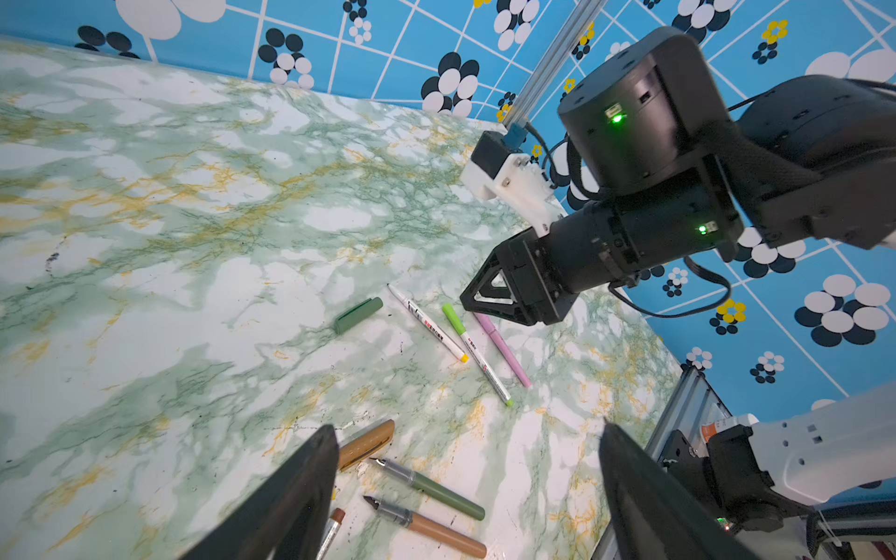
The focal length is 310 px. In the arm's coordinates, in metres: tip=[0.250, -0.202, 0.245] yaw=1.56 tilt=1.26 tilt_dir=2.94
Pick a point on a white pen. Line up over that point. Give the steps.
White pen: pixel (402, 298)
Where the gripper would land: (313, 520)
Offset right in the image ~ 0.040 m
Offset up in the image ~ 0.200 m
Image right, in the arm's axes = (cos(yaw), sin(yaw)) = (cos(1.56), sin(1.56)) = (0.011, 1.000)
Image up, in the arm's axes = (-sin(yaw), cos(yaw)) = (-1.000, 0.011)
Move = offset right * image right + offset up * image up = 0.040 * (0.011, 1.000) + 0.200 * (-1.000, 0.011) = (-0.200, 0.042) m
Target = tip + move = (0.250, -0.202) + (-0.200, 0.042) = (0.050, -0.160) m
Length of the move = sqrt((-0.200)**2 + 0.042**2) = 0.204 m
Lined up already (within 0.02 m)? 0.204 >= 0.02, so no
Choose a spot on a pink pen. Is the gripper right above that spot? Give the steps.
Pink pen: pixel (527, 383)
Where the gripper would land: (313, 520)
Offset right in the image ~ 0.223 m
Offset up in the image ~ 0.138 m
Image right, in the arm's axes = (cos(yaw), sin(yaw)) = (cos(1.56), sin(1.56)) = (0.011, 1.000)
Image up, in the arm's axes = (-sin(yaw), cos(yaw)) = (-1.000, 0.011)
Move = offset right * image right + offset up * image up = 0.223 * (0.011, 1.000) + 0.138 * (-1.000, 0.011) = (-0.136, 0.225) m
Target = tip + move = (0.250, -0.202) + (-0.136, 0.225) = (0.114, 0.023) m
Length of the move = sqrt((-0.136)**2 + 0.225**2) = 0.263 m
Lined up (within 0.02 m)? 0.263 >= 0.02, so no
